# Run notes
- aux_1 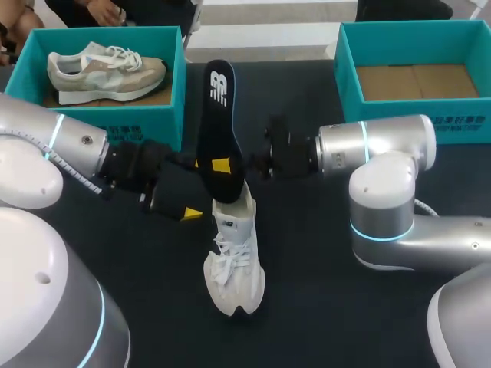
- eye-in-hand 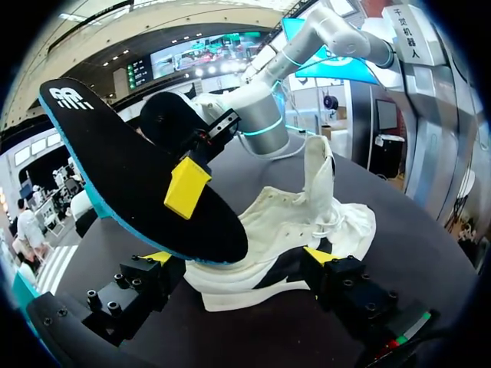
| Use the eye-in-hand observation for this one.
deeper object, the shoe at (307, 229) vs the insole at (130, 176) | The shoe |
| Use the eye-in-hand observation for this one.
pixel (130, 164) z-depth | 0.08 m |
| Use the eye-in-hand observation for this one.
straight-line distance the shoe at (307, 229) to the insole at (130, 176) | 0.15 m |
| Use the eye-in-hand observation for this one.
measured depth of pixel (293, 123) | 4.35 m |
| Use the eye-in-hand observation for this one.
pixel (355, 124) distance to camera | 1.50 m |
